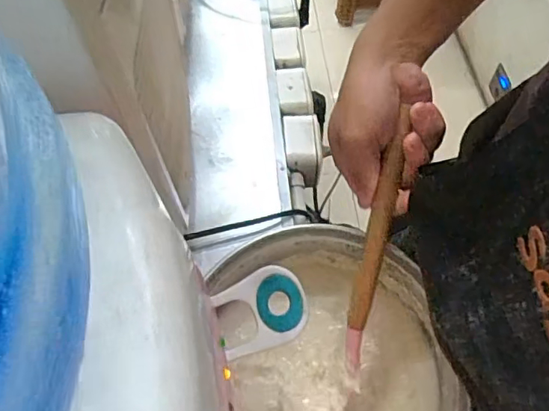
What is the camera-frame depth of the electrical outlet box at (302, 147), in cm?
71.9
